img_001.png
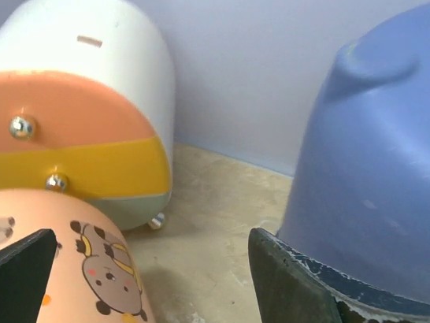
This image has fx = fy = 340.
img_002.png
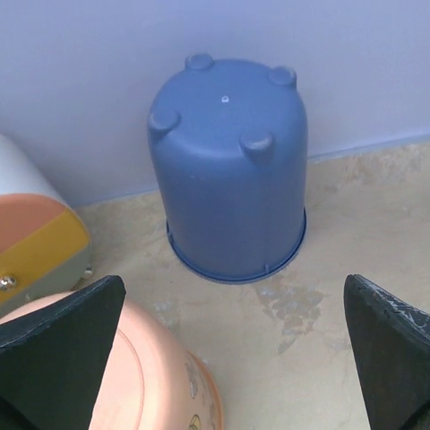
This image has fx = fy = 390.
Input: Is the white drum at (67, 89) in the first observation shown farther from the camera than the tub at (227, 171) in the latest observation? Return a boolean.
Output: false
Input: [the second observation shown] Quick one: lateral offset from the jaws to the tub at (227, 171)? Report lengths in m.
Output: left 0.022 m
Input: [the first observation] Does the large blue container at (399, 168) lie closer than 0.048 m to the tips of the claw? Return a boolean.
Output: false
